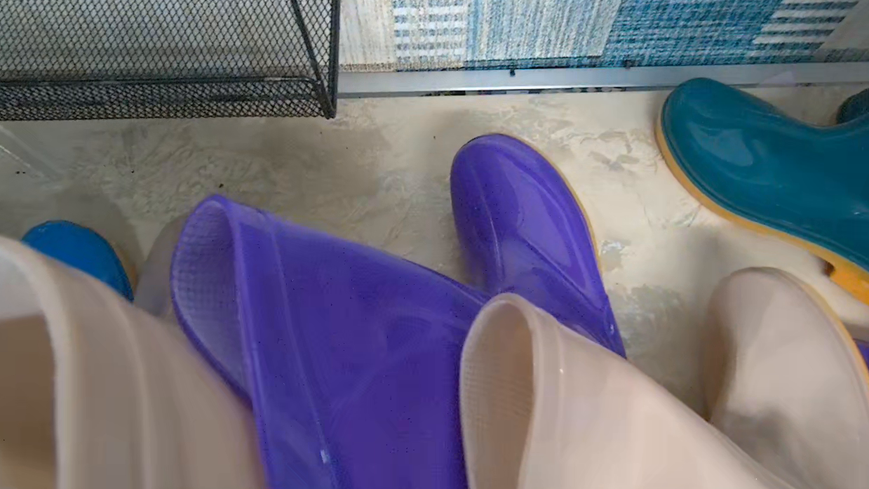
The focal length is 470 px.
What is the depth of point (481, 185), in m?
0.314
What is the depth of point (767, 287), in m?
0.295
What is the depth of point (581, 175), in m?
0.398
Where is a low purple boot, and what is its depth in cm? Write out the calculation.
Position in the image: (528, 242)
Opposite edges: (470, 268), (592, 234)
Span in pixels = sqrt((592 - 470)**2 + (268 - 234)**2) = 127 px
True span ~ 8.2 cm
Distance from the camera = focal length * true span / span in pixels = 470 * 8.2 / 127 = 30.3 cm
